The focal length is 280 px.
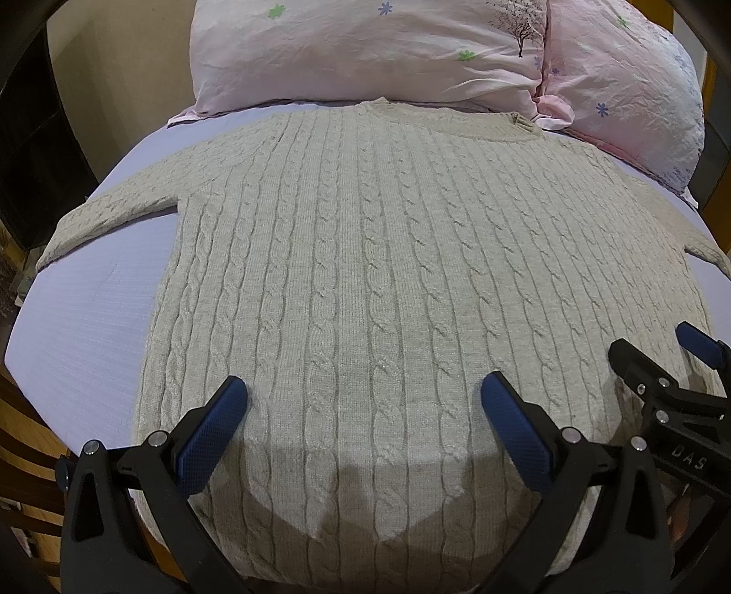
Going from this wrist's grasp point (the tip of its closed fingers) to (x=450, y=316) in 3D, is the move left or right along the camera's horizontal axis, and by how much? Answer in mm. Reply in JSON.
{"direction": "right", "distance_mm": 40}

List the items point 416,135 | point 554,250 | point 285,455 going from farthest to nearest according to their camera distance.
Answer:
point 416,135 > point 554,250 > point 285,455

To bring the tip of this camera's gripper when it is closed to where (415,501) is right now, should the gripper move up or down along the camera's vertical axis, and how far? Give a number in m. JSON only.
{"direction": "down", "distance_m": 0.039}

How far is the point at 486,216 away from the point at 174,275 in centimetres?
19.6

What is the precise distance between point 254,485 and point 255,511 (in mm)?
12

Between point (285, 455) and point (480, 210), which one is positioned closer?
point (285, 455)

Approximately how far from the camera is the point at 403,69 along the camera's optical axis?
258 millimetres

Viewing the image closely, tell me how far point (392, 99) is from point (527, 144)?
0.593 ft

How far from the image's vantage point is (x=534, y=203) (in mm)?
181

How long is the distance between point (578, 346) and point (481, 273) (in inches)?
2.67

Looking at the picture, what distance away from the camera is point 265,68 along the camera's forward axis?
256 millimetres

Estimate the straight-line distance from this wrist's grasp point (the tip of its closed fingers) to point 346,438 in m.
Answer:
0.037

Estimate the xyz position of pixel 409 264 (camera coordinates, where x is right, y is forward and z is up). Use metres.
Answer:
(0.024, 0.142, 0.019)

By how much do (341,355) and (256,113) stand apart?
350 mm

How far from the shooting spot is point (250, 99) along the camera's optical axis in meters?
0.298

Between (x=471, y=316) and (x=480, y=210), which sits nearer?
(x=471, y=316)

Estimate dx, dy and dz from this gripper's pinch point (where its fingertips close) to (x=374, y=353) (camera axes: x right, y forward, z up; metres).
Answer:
(0.005, -0.014, 0.013)

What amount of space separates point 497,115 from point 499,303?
12.54 inches

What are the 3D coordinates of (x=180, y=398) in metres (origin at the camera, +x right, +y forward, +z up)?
(-0.081, 0.102, -0.043)

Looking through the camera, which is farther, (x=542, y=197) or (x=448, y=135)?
(x=448, y=135)

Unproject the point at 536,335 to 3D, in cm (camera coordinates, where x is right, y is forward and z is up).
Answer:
(8.5, 12.0, -1.6)

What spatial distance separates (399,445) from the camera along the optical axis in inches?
3.79

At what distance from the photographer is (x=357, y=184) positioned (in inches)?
7.16

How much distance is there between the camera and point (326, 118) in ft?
0.848

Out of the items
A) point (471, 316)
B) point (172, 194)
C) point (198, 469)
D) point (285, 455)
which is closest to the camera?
point (198, 469)

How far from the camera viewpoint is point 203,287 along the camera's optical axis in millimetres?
134

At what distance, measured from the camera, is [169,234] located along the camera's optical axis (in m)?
0.174
